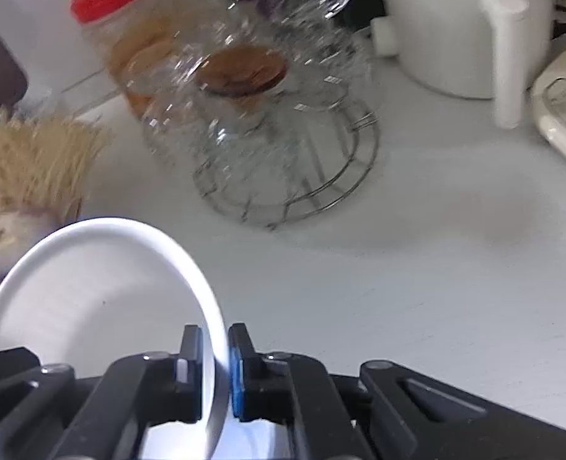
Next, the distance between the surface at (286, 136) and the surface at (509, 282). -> 18 centimetres
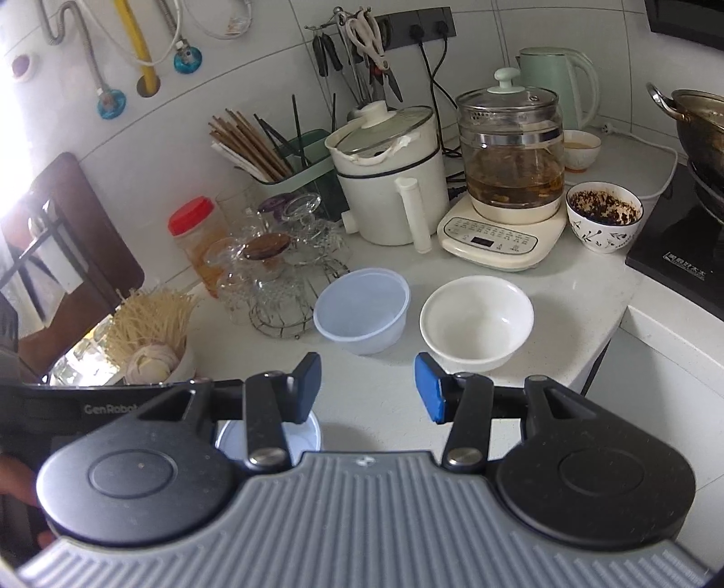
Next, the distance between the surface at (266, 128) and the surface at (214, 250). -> 26 centimetres
